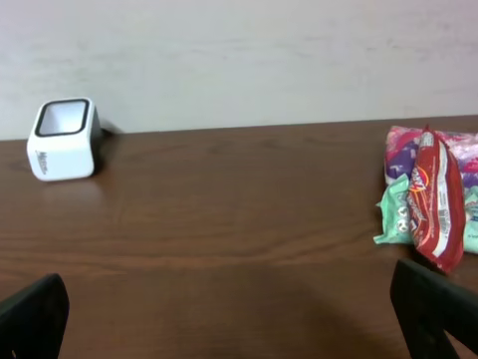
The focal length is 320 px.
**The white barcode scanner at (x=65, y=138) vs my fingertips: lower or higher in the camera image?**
higher

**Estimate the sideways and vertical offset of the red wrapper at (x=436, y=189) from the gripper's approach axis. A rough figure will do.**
20 cm right, then 7 cm down

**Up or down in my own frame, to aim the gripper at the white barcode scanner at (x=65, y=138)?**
down

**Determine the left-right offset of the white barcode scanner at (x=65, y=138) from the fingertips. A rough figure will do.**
22 cm left

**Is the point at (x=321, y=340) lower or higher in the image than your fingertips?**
lower

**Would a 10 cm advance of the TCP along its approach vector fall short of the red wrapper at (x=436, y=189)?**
yep

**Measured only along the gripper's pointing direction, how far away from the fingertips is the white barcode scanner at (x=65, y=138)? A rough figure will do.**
36 cm

